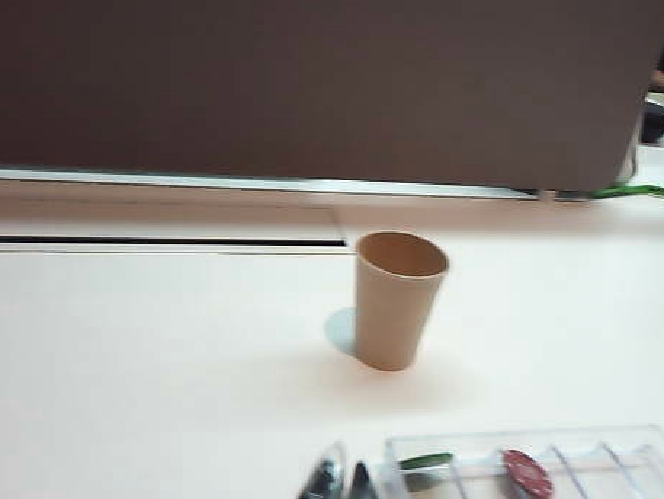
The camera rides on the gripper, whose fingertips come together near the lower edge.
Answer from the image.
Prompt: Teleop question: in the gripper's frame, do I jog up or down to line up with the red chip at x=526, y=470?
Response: down

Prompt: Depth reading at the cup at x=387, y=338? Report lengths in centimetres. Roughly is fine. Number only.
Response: 50

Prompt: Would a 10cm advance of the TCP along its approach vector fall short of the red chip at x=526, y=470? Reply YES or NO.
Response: YES.

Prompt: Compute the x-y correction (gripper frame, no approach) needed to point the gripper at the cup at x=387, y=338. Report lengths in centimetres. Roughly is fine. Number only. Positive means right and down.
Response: (-1, +24)

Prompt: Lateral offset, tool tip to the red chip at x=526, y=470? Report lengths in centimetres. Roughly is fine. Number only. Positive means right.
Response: +9

